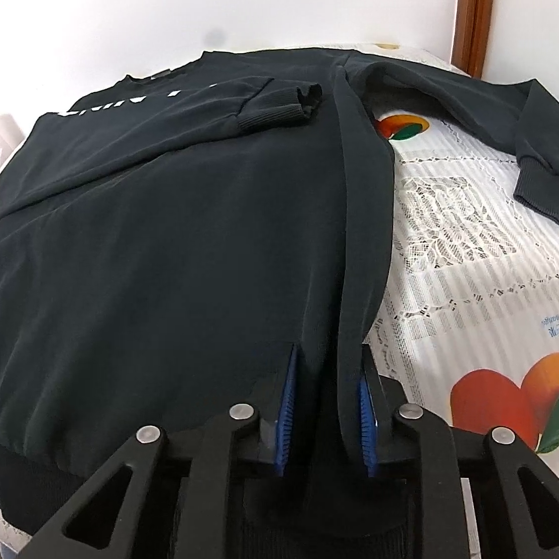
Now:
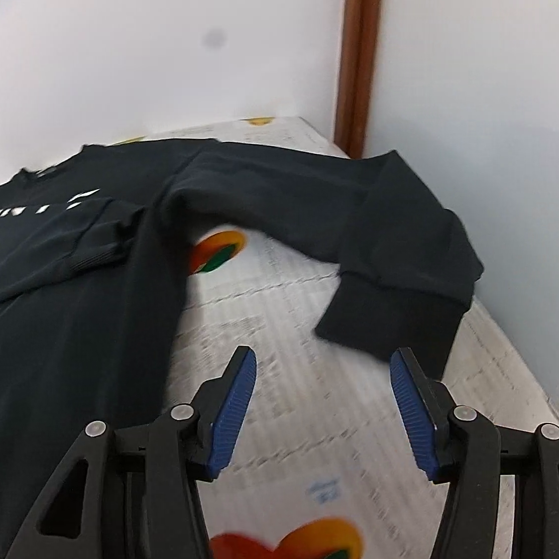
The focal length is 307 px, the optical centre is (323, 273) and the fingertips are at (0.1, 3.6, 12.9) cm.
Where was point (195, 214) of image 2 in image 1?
[383, 91]
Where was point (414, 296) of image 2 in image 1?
out of view
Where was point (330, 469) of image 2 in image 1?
[553, 305]
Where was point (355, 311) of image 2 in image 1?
[541, 185]
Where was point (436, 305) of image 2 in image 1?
out of view
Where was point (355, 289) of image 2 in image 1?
[538, 170]
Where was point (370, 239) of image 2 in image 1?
[537, 136]
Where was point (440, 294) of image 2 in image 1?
out of view
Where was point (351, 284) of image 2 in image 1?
[533, 166]
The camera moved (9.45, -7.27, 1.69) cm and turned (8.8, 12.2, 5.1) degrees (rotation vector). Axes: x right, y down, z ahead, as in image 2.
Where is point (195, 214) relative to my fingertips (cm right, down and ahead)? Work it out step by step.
Same point in image 1: (383, 91)
Lens distortion: too large to triangulate
Depth ≈ 26.4 cm
Right of the camera ≈ -11.9 cm
Down from the camera ≈ -5.5 cm
From the fingertips = (right, down, depth) - fingertips = (-11.9, -5.5, 26.4) - (0.1, 3.6, 12.9) = (-12.0, -9.1, 13.5) cm
Between the fingers? no
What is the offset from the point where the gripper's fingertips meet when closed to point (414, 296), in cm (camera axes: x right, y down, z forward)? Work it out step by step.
Same point in image 1: out of view, so can't triangulate
Depth ≈ 19.8 cm
Right of the camera ≈ 6.1 cm
Down from the camera ≈ 1.5 cm
From the fingertips = (right, down, depth) - fingertips = (6.1, 1.5, 19.8) - (0.1, 3.6, 12.9) = (6.0, -2.1, 6.9) cm
Between the fingers? no
